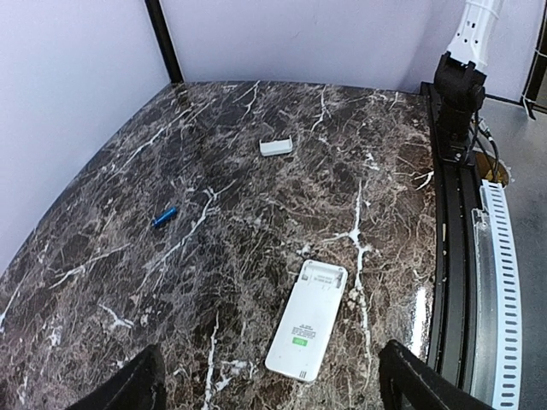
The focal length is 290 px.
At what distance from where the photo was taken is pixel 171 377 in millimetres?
279

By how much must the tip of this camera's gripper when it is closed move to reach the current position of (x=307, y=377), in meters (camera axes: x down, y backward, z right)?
(0.112, -0.156, 0.037)

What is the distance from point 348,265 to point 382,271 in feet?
0.14

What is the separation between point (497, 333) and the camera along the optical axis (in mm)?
240

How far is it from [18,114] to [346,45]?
765 millimetres

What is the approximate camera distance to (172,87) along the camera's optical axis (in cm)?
78.6

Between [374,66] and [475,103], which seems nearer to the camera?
[475,103]

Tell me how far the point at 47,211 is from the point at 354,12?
0.82 meters

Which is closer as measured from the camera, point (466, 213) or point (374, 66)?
point (466, 213)

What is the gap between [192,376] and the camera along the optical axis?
27.8 cm

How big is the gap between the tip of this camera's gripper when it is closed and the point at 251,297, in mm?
248

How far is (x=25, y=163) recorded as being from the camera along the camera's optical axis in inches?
18.46

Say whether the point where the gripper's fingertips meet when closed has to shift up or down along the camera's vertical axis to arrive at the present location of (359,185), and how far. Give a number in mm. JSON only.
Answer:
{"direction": "up", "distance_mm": 84}

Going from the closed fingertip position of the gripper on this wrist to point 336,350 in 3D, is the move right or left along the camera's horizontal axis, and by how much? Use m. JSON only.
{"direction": "right", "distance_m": 0.072}

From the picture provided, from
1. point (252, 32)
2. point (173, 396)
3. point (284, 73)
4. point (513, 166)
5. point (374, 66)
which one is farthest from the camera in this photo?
point (284, 73)

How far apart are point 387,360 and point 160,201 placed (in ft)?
1.45

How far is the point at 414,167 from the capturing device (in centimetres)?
43.0

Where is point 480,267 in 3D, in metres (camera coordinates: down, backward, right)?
(0.078, -0.298, 0.272)

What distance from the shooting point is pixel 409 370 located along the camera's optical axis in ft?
0.24

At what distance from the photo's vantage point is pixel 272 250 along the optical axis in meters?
0.37

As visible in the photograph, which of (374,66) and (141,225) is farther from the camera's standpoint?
(374,66)

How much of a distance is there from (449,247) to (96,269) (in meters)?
0.51

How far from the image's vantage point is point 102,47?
1.938 feet

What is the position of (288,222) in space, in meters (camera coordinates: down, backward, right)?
(0.022, -0.398, 0.030)

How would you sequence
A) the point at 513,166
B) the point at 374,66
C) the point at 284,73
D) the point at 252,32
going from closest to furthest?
the point at 513,166 < the point at 374,66 < the point at 252,32 < the point at 284,73

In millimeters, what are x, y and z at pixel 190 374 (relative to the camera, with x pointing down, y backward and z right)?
(186, -280, -84)

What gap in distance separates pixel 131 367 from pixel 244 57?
83.7 cm
